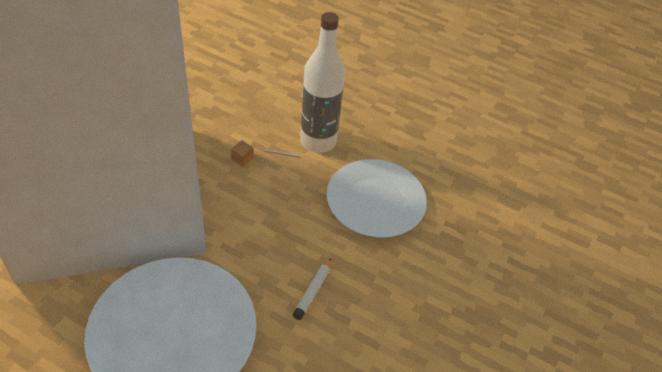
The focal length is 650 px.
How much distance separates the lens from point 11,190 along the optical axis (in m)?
0.914

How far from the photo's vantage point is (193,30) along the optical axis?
1549 mm

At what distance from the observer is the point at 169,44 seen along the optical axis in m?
0.796

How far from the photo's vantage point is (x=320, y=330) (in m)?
1.069

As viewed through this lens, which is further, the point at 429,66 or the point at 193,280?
the point at 429,66

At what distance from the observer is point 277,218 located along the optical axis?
120.9 centimetres

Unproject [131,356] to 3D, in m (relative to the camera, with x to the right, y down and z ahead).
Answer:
(-0.309, 0.264, 1.010)

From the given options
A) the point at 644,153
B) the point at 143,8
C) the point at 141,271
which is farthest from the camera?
the point at 644,153

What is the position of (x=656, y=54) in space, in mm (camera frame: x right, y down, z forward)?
(817, -329, 1636)

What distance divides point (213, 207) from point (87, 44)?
0.497 m

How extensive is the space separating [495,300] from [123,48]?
2.414ft

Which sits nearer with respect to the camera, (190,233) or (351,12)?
(190,233)

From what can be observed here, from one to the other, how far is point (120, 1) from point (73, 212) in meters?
0.379

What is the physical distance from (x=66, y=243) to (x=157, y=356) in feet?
0.756

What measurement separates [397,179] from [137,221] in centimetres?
50.8

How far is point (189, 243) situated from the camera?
3.653ft

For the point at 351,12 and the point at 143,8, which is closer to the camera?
the point at 143,8

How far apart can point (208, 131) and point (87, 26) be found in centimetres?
59.6

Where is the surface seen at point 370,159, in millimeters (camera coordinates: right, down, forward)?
(80, -55, 1326)

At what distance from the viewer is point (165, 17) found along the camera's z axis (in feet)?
2.511

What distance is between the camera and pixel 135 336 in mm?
1032

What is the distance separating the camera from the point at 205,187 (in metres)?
1.243

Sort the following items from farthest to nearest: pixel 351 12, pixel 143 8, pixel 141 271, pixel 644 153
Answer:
pixel 351 12 → pixel 644 153 → pixel 141 271 → pixel 143 8
